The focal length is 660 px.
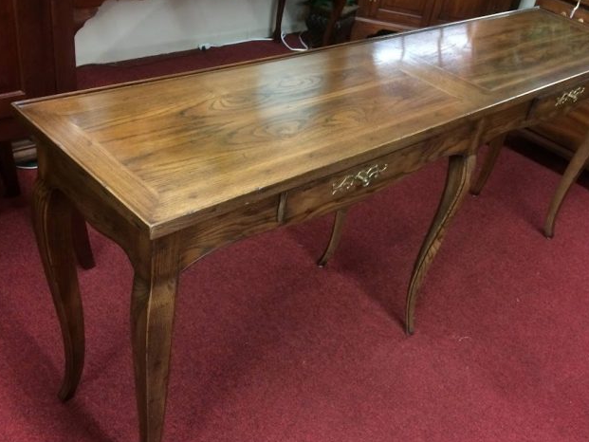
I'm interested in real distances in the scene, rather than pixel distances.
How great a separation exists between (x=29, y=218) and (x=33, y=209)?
872 millimetres

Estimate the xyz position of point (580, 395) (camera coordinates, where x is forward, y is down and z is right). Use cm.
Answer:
(179, 48, 79)

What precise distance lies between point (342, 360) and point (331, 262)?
414mm

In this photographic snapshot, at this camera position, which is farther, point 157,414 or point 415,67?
point 415,67

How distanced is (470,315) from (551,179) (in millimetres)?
1106

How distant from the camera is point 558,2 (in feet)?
8.73

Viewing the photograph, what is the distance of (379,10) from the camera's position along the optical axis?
307 cm

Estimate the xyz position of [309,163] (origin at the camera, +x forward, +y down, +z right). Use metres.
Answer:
(1.13, -0.10, 0.03)

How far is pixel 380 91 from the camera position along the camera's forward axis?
146cm

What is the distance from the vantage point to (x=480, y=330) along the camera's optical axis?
6.34 ft

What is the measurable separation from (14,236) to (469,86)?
1349 millimetres

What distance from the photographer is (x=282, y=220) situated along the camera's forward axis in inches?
45.7

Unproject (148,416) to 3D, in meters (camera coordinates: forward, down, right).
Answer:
(1.16, 0.34, -0.26)

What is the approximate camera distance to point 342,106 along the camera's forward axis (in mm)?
1358

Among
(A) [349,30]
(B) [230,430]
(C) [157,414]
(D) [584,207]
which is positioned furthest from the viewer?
(A) [349,30]

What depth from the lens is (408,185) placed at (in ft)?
8.40

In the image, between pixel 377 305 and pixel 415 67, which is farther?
pixel 377 305

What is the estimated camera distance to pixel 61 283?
1.31 meters

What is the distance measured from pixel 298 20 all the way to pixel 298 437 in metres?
2.72

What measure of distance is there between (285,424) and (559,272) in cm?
120

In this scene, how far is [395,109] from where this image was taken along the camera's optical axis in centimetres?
139

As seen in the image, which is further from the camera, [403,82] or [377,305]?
[377,305]

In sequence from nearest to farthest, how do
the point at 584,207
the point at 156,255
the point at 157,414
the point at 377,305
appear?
the point at 156,255, the point at 157,414, the point at 377,305, the point at 584,207
